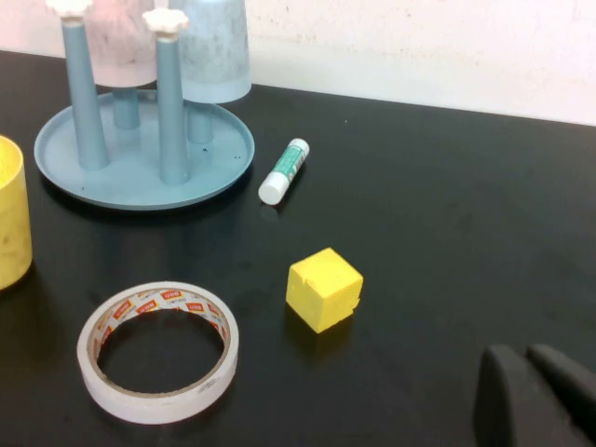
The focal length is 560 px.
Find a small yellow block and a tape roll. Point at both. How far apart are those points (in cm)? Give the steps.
Small yellow block: pixel (323, 283), depth ≈ 34.9 cm
Tape roll: pixel (128, 405), depth ≈ 29.5 cm
Difference across the image ≈ 12.0 cm
Depth difference = 34.9 − 29.5 = 5.4 cm
Straight-line distance = √(difference across the image² + depth difference²) = √(12.0² + 5.4²) = 13.2 cm
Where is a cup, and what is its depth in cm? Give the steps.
Pixel: (15, 228)
Edges: (16, 144), (16, 281)
Size in the image = 281 − 144 = 137 px
Actual size ≈ 8.8 cm
Depth = focal length × actual size ÷ size in the image = 560 × 8.8 ÷ 137 = 36.0 cm
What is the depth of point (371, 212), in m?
0.462
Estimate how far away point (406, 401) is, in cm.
33.0
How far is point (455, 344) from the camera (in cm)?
36.6
